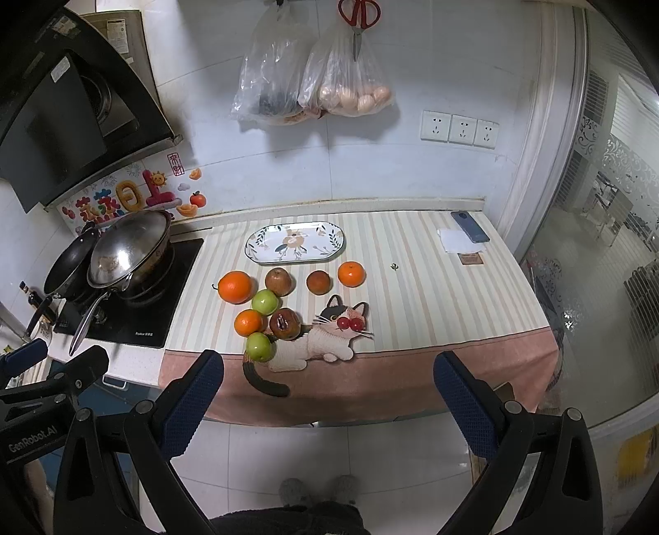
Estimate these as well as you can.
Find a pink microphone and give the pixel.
I can't see the pink microphone here.

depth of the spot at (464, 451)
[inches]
That's 36.0 in.

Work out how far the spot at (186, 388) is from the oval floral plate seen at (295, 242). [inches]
Looks like 26.5 in.

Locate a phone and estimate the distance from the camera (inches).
(469, 231), 28.7 in

